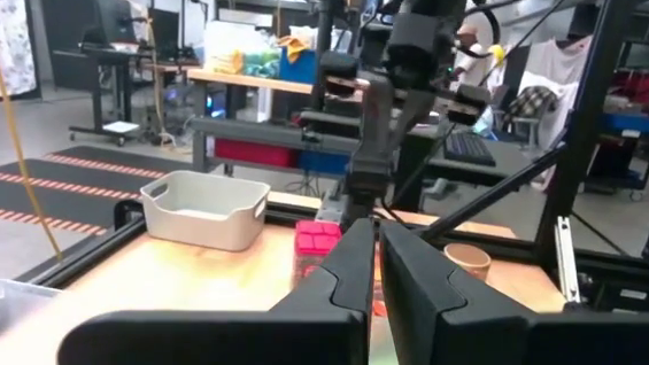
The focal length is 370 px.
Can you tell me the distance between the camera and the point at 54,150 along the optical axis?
11.782 ft

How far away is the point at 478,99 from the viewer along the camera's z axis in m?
0.380

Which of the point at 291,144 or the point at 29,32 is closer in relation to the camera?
the point at 291,144

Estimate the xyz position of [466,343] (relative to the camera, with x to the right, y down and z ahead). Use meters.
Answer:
(0.019, 0.021, 0.049)

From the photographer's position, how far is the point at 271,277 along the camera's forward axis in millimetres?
570

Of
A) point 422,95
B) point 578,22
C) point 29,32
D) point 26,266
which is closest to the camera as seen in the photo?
point 422,95

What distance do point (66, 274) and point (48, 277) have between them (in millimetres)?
18

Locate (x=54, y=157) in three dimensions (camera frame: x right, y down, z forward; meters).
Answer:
(-2.428, -0.224, 3.424)

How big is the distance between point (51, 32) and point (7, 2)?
24.27 inches

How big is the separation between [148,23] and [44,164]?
170.3cm

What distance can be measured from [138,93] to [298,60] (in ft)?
10.318

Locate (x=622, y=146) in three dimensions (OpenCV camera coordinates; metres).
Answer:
(3.053, -0.371, 3.648)

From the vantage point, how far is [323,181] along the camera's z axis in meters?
2.363

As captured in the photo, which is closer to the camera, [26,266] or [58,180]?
[26,266]

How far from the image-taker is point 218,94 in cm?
260.0

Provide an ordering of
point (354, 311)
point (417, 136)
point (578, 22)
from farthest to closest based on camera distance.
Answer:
point (578, 22)
point (417, 136)
point (354, 311)

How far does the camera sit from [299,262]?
500mm

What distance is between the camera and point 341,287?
67mm

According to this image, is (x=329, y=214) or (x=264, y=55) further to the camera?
(x=264, y=55)

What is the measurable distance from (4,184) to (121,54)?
1556mm

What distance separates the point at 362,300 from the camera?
63 mm

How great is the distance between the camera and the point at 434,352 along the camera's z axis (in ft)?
0.204

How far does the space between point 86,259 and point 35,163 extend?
11.335ft
